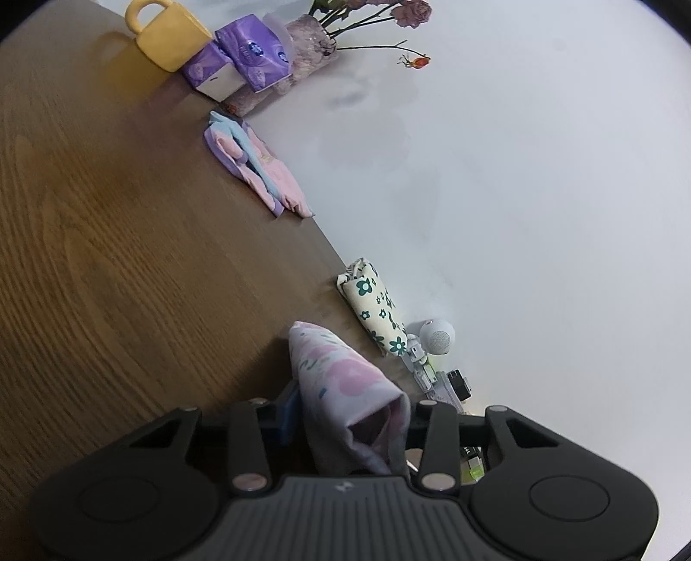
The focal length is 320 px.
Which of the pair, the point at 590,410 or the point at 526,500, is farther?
the point at 590,410

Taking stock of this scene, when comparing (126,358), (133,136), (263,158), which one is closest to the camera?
(126,358)

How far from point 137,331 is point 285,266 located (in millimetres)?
228

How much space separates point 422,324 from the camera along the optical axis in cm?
73.8

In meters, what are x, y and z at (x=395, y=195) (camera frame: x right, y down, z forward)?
(0.104, -0.247, 0.640)

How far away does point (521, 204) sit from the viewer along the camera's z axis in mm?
628

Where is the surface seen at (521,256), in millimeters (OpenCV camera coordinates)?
(414, -134, 669)

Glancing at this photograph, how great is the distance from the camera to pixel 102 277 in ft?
0.37

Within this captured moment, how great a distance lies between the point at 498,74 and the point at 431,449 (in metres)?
0.80

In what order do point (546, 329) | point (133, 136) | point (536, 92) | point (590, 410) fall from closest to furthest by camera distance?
point (133, 136), point (536, 92), point (546, 329), point (590, 410)

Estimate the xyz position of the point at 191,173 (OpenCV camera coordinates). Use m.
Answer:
(-0.135, -0.123, 0.240)

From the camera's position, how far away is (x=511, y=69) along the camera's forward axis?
0.51m

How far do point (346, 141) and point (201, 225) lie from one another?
19.54 inches

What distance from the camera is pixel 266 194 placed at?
38.4 cm

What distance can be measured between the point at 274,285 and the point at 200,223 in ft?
0.30

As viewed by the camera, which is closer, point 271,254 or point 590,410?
point 271,254

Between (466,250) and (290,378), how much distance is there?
1.895 ft

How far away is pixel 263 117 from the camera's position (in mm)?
584

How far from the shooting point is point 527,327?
2.400 feet

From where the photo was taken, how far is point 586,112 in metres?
0.52

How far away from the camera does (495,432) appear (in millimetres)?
77

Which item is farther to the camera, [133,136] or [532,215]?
[532,215]

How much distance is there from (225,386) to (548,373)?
902mm
